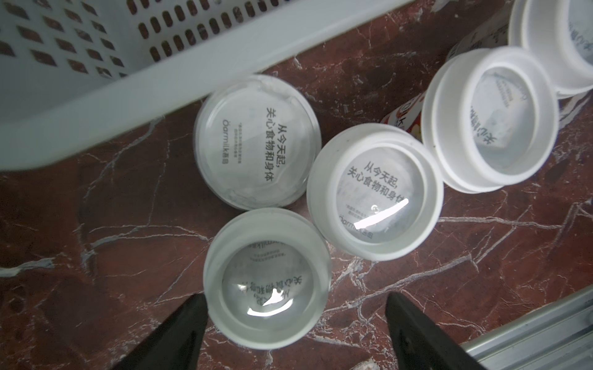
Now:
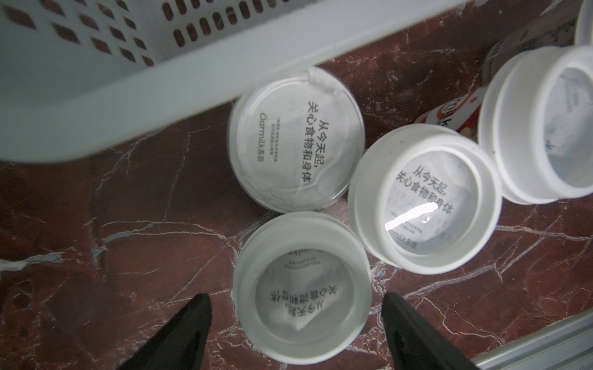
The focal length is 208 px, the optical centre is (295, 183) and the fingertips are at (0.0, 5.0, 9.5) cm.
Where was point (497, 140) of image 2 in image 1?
[436, 135]
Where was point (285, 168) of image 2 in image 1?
[249, 169]
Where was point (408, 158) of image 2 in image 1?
[353, 154]
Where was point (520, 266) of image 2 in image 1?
[495, 255]
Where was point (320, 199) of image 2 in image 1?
[282, 196]
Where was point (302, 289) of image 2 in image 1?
[267, 280]
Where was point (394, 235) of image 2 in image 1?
[349, 226]
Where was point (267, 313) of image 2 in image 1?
[236, 304]
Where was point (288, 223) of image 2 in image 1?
[249, 219]
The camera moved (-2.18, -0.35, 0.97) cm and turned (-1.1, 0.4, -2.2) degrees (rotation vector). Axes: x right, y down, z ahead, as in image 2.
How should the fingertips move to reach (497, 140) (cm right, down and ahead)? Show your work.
Match in image 1: (436, 135)
Lens distortion: small
Corrected for the turn = (436, 135) rotated by (1.1, -0.4, 2.2) degrees = (436, 136)
Disparity in x = 436 - 497 = -61 px
Pixels from centre = 436 - 295 = 141 px
Depth = (focal length · move right - pixels from centre · move ahead) / disparity = (208 · (-2.18) - 141 · 0.97) / (-61) = (-453.44 - 136.77) / (-61) = -590.21 / (-61) = 9.7 cm
Right of the camera = (x - centre x) · depth / focal length = (497 - 295) · 9.7 / 208 = 9.4 cm
Down from the camera = (y - centre y) · depth / focal length = (140 - 183) · 9.7 / 208 = -2.0 cm
Offset = (right, down, depth) - fingertips = (9.4, -2.0, 9.7) - (0.0, 5.0, 9.5) = (9.4, -7.0, 0.2) cm
If I closed now, would that point be between the fingertips? no
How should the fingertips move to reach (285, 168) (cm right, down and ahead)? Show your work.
Match in image 1: (249, 169)
Lens distortion: small
Corrected for the turn = (249, 169) rotated by (1.1, -0.4, 2.2) degrees = (248, 163)
Disparity in x = 248 - 285 = -37 px
Pixels from centre = 248 - 295 = -47 px
Depth = (focal length · move right - pixels from centre · move ahead) / disparity = (208 · (-2.18) - (-47) · 0.97) / (-37) = (-453.44 - (-45.59)) / (-37) = -407.85 / (-37) = 11.0 cm
Right of the camera = (x - centre x) · depth / focal length = (285 - 295) · 11.0 / 208 = -0.5 cm
Down from the camera = (y - centre y) · depth / focal length = (168 - 183) · 11.0 / 208 = -0.8 cm
Offset = (right, down, depth) - fingertips = (-0.5, -0.8, 11.0) - (0.0, 5.0, 9.5) = (-0.5, -5.8, 1.5) cm
If I closed now, would that point be between the fingertips? no
